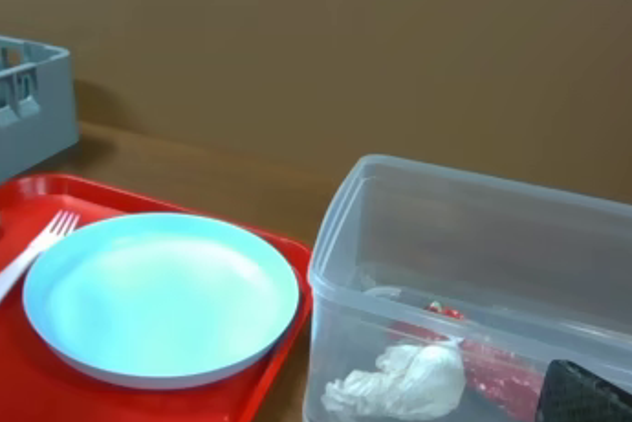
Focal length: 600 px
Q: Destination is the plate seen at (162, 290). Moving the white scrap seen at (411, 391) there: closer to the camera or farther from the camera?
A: Farther.
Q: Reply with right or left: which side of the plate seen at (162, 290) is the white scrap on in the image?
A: Right.
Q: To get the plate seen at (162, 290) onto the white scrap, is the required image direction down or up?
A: Down.
